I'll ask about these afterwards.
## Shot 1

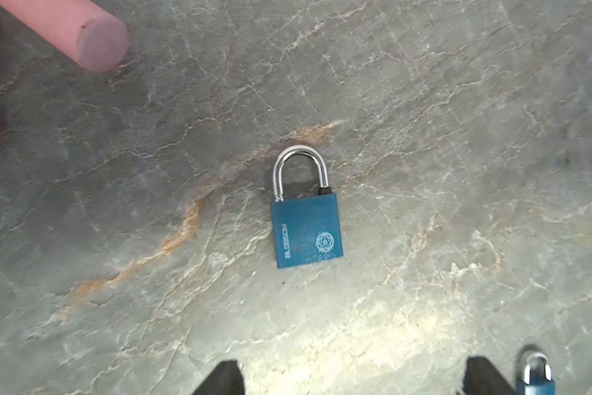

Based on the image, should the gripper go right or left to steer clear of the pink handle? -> right
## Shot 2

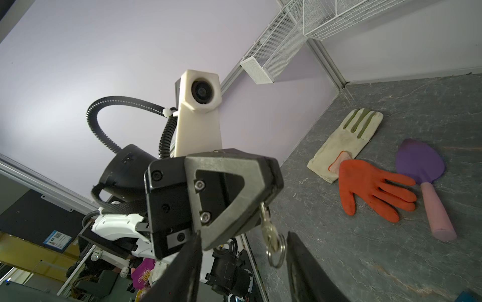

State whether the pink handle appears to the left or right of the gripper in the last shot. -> right
